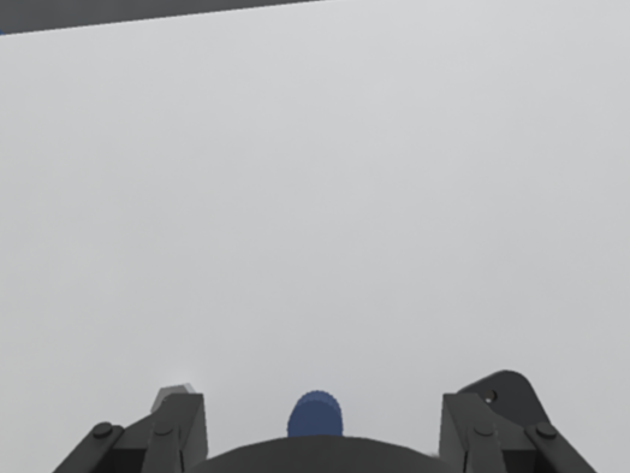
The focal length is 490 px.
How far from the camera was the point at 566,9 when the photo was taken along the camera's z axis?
18.0cm

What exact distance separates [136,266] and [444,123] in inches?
4.67

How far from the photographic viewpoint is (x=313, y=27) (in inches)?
7.18

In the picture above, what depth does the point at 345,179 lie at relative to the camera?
171 millimetres

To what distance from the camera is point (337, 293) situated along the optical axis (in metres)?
0.163

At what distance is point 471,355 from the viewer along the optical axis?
0.158m

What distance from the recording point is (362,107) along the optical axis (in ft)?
0.576

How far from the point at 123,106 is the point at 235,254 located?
0.070 metres

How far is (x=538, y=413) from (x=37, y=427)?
15.9 centimetres

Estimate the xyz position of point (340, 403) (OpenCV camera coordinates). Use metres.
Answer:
(0.008, 0.053, 0.157)

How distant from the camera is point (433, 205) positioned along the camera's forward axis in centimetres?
16.8

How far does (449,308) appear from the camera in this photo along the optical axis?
0.528 ft

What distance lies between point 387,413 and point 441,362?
2.4 cm

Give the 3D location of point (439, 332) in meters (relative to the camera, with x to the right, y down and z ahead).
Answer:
(0.041, 0.031, 0.160)
